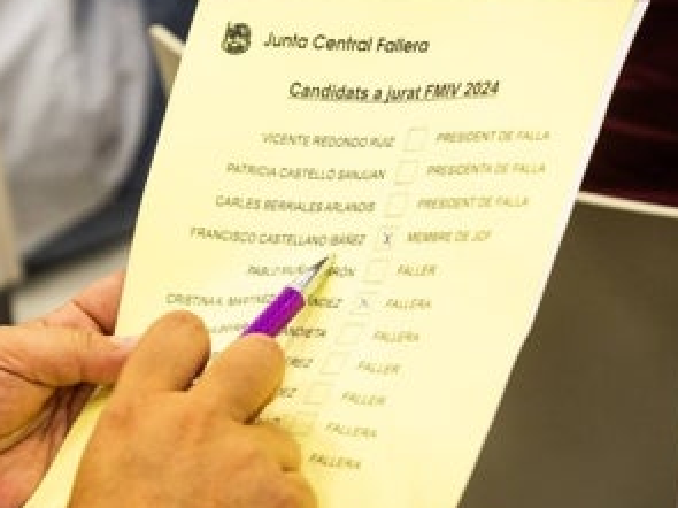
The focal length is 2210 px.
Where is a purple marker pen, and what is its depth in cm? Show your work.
Pixel: (286, 304)
Edges: (244, 334), (327, 258)
Size in the image = sqrt((327 - 244)**2 + (334 - 258)**2) = 113 px
Actual size ~ 4.1 cm
Depth = focal length * actual size / size in the image = 2210 * 4.1 / 113 = 80.2 cm
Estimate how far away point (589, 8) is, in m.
0.787
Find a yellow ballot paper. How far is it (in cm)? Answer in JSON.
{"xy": [396, 226], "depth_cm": 79.9}
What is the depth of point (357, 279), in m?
0.801
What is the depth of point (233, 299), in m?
0.828
